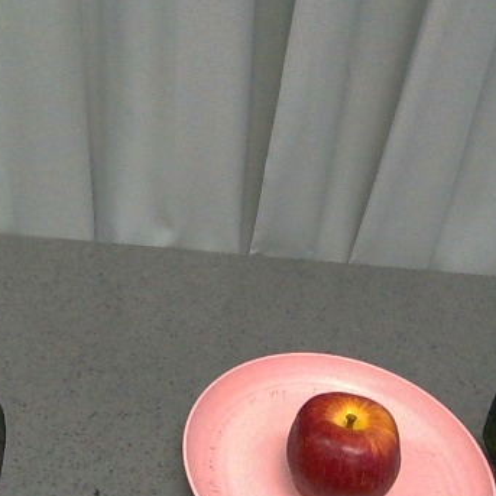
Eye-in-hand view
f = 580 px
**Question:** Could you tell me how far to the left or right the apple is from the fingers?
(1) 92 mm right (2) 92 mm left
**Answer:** 1

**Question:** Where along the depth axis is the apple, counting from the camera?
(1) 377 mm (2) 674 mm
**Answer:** 1

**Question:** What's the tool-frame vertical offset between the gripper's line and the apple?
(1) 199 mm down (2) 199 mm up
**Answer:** 1

